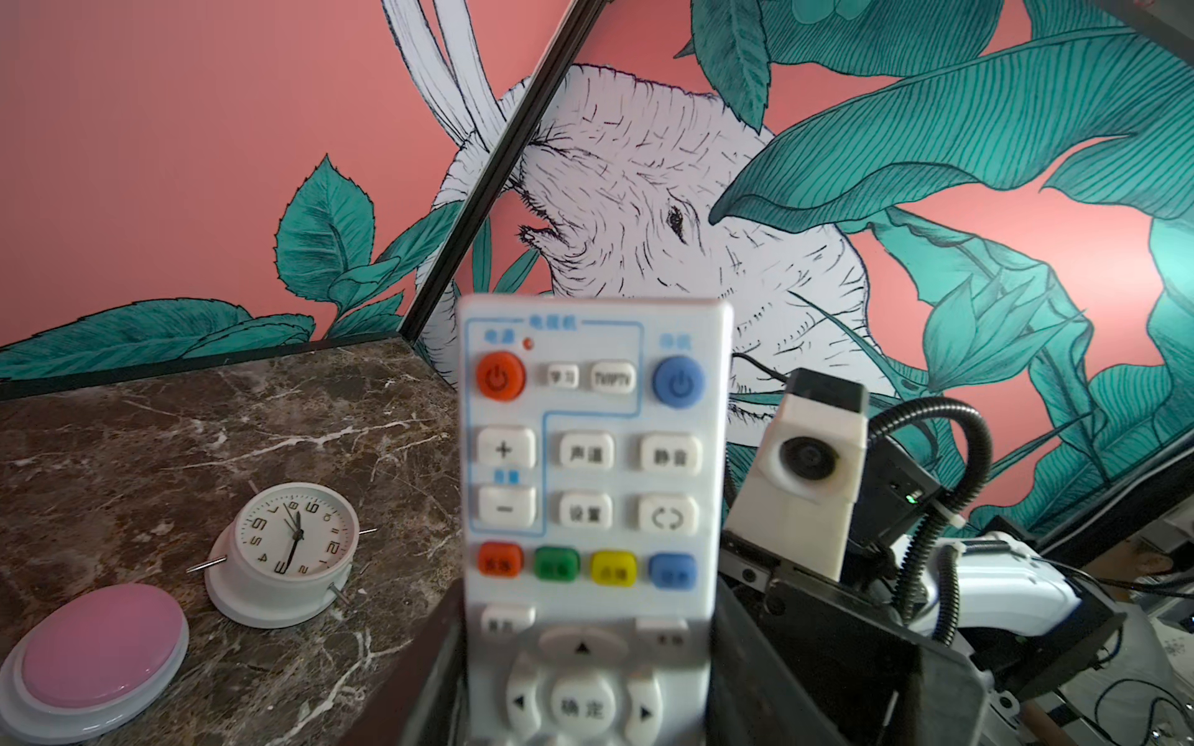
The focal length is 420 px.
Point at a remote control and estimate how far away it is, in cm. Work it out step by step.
Pixel: (594, 395)
Endpoints: (462, 520), (720, 520)
Apparent size = 720 - 462 = 258 px
True size ≈ 4.8 cm
Distance from the camera = focal length · true size / apparent size = 420 · 4.8 / 258 = 7.8 cm
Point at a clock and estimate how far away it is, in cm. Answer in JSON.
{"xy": [288, 545], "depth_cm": 37.8}
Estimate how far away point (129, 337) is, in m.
0.46
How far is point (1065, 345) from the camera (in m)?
0.56
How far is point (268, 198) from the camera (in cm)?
49.2
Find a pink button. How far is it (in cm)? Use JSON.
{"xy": [97, 648], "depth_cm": 27.2}
